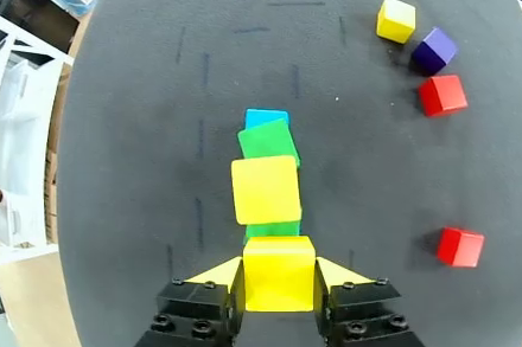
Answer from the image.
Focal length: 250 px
Question: Is the width of the small yellow cube at (x=265, y=181) under 0.05 m?
Answer: Yep

Question: in the photo, does the green cube at (x=268, y=140) have to go down or up to get to the red cube at (x=460, y=246)?
Answer: Down

Question: right or left: where does the green cube at (x=268, y=140) have to go to get to the red cube at (x=460, y=246)?
Answer: Right

Question: Measured from the camera's view, what's the offset of the green cube at (x=268, y=140) from the small yellow cube at (x=265, y=181) in left/right, up/down and forward/back? Answer in metres.
Answer: 0.001 m to the right, 0.023 m up, 0.030 m forward

